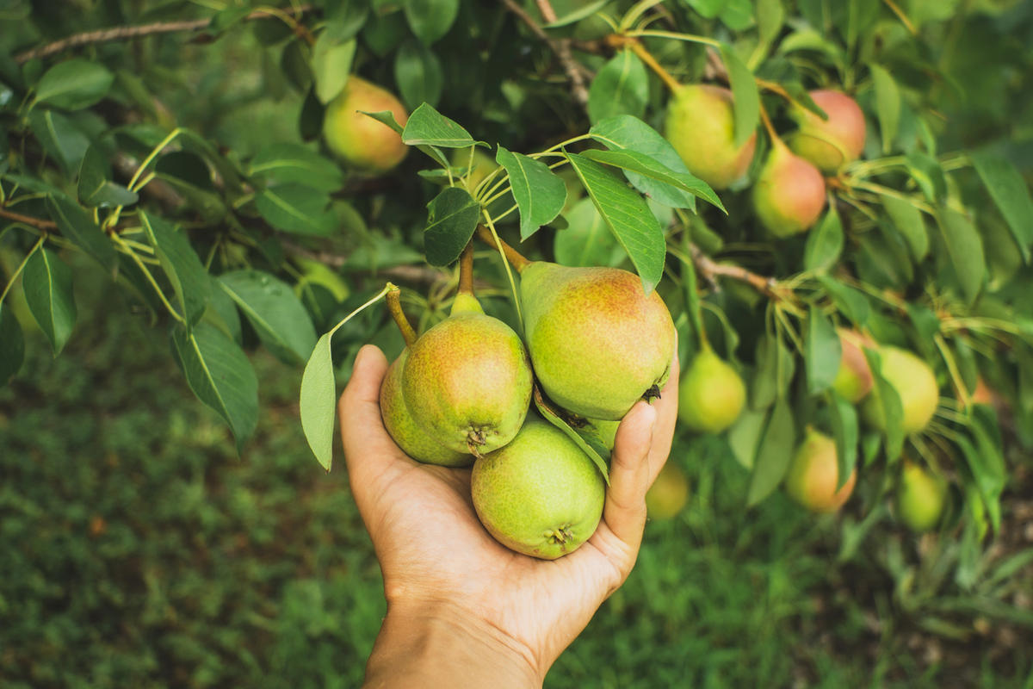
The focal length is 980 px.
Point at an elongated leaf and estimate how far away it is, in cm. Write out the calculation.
Pixel: (625, 218)
Opposite edges: (575, 153), (662, 276)
Span in pixels = √((662 - 575)² + (276 - 153)²) = 151 px
Physical span ≈ 6.0 cm
Distance from the camera = focal length × physical span / span in pixels = 980 × 6.0 / 151 = 38.9 cm
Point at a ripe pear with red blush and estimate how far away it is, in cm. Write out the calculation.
Pixel: (708, 134)
Opposite edges: (683, 86), (732, 182)
Span in pixels = √((732 - 683)² + (182 - 86)²) = 108 px
Physical span ≈ 6.1 cm
Distance from the camera = focal length × physical span / span in pixels = 980 × 6.1 / 108 = 55.4 cm
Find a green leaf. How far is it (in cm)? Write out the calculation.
Pixel: (656, 172)
Opposite edges: (589, 149), (726, 211)
Span in pixels = √((726 - 589)² + (211 - 149)²) = 150 px
Physical span ≈ 6.0 cm
Distance from the camera = focal length × physical span / span in pixels = 980 × 6.0 / 150 = 39.2 cm
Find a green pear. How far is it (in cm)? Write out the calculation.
Pixel: (594, 338)
Opposite edges: (528, 263), (650, 395)
Span in pixels = √((650 - 528)² + (395 - 263)²) = 180 px
Physical span ≈ 7.6 cm
Distance from the camera = focal length × physical span / span in pixels = 980 × 7.6 / 180 = 41.4 cm
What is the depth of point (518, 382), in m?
0.417
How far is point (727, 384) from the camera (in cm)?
60.7
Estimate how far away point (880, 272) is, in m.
0.681
